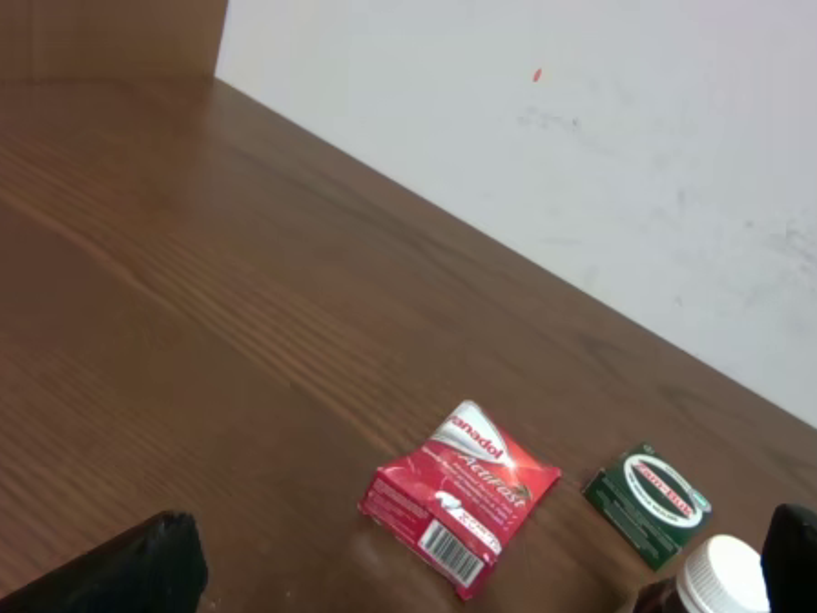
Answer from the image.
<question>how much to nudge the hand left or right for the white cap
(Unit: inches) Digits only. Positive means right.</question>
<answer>3.4</answer>
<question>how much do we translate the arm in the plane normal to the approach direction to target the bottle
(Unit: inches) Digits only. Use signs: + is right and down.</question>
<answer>[3.1, 4.3]</answer>
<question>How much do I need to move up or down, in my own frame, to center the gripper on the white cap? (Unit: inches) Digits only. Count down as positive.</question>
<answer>3.7</answer>
